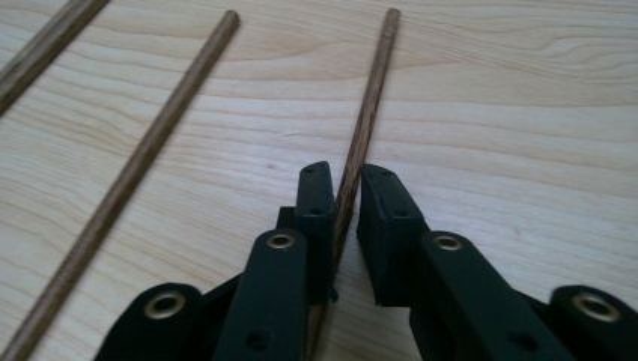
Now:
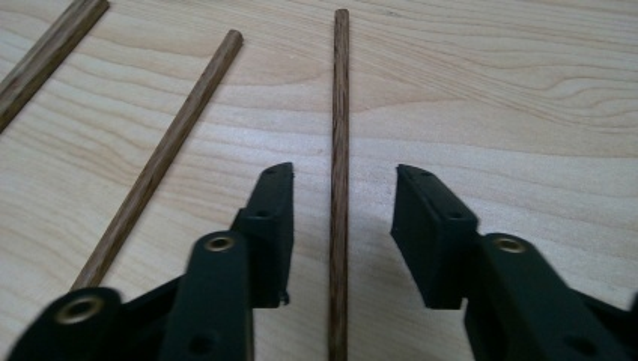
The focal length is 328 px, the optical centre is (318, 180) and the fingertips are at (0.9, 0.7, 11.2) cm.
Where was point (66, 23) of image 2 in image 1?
[68, 13]
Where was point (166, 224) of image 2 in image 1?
[165, 190]
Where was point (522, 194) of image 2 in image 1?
[523, 144]
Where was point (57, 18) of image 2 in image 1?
[59, 10]
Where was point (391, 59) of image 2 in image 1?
[385, 30]
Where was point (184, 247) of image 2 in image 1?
[185, 210]
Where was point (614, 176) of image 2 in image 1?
[613, 123]
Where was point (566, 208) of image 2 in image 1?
[568, 154]
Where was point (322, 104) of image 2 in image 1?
[319, 73]
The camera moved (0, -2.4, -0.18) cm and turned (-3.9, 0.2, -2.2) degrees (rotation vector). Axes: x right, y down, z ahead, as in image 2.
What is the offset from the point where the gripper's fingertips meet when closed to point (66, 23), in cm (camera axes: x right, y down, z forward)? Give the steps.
Match in image 1: (68, 13)
Lens distortion: small
Corrected for the turn = (68, 13) rotated by (3.9, -0.2, 2.2) degrees = (64, -27)
Shift in y = -27 - 23 = -50 px
Pixels from centre = -27 - 180 = -207 px
Depth = (focal length * move down - pixels from centre * move ahead) / shift = (328 * (-2.4) - (-207) * (-0.18)) / (-50) = (-787.2 - 37.26) / (-50) = -824.46 / (-50) = 16.5 cm
Right of the camera: about -12.8 cm
Down from the camera: about -8.0 cm
From the fingertips = (right, down, depth) - fingertips = (-12.8, -8.0, 16.5) - (0.9, 0.7, 11.2) = (-13.7, -8.7, 5.3) cm
Between the fingers? no
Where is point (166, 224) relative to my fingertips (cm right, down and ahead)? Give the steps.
Match in image 1: (165, 190)
Lens distortion: small
Corrected for the turn = (165, 190) rotated by (3.9, -0.2, 2.2) degrees = (164, 162)
Shift in y = 162 - 224 = -62 px
Pixels from centre = 162 - 180 = -18 px
Depth = (focal length * move down - pixels from centre * move ahead) / shift = (328 * (-2.4) - (-18) * (-0.18)) / (-62) = (-787.2 - 3.24) / (-62) = -790.44 / (-62) = 12.7 cm
Right of the camera = (x - centre x) * depth / focal length = (166 - 318) * 12.7 / 328 = -5.9 cm
Down from the camera = (y - centre y) * depth / focal length = (224 - 180) * 12.7 / 328 = 1.7 cm
From the fingertips = (right, down, depth) - fingertips = (-5.9, 1.7, 12.7) - (0.9, 0.7, 11.2) = (-6.8, 1.0, 1.5) cm
Between the fingers? no
